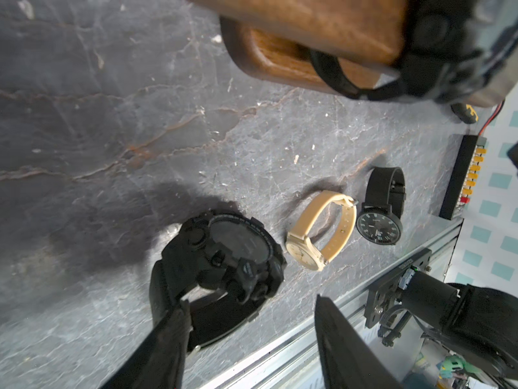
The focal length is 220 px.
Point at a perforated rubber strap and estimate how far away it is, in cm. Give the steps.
Pixel: (385, 192)
Endpoints: (382, 208), (392, 167)
Apparent span = √((392 - 382)² + (208 - 167)²) = 42 px
Physical span ≈ 4.0 cm
Distance = focal length · physical span / apparent span = 220 · 4.0 / 42 = 21.0 cm
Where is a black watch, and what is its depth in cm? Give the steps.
Pixel: (378, 222)
Endpoints: (377, 243), (385, 167)
Apparent span = √((385 - 377)² + (243 - 167)²) = 76 px
Physical span ≈ 7.2 cm
Distance = focal length · physical span / apparent span = 220 · 7.2 / 76 = 20.8 cm
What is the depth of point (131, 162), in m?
0.10
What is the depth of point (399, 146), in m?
0.25
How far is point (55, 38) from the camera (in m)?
0.08
